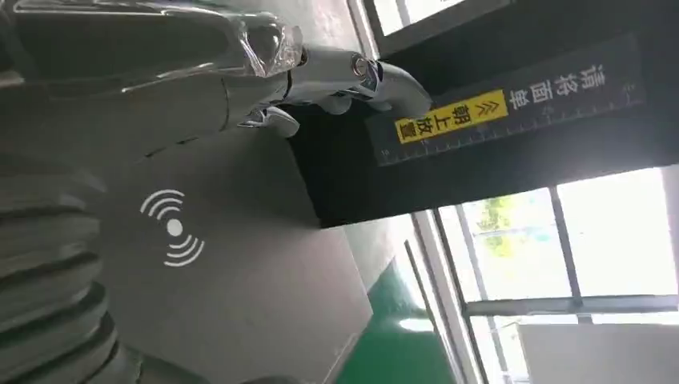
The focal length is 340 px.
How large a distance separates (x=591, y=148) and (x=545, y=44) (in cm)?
8.5

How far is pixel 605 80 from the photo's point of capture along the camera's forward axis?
240 mm

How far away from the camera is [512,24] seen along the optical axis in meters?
0.254

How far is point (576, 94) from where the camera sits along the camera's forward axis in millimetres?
249

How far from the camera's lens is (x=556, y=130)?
0.858 ft

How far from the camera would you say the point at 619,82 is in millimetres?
237

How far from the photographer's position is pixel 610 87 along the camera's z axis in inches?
9.45

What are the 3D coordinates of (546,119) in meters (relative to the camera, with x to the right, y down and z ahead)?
(0.155, -0.057, 0.262)

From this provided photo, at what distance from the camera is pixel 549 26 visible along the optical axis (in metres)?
0.244

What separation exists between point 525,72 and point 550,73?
1.7cm

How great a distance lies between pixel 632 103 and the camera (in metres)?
0.237

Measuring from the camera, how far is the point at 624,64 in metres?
0.233

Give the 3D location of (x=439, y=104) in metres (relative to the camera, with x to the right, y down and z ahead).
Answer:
(0.081, -0.077, 0.293)

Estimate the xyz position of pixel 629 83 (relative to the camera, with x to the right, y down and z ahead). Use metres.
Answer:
(0.197, -0.077, 0.235)

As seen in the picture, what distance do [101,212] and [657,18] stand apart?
0.366 metres
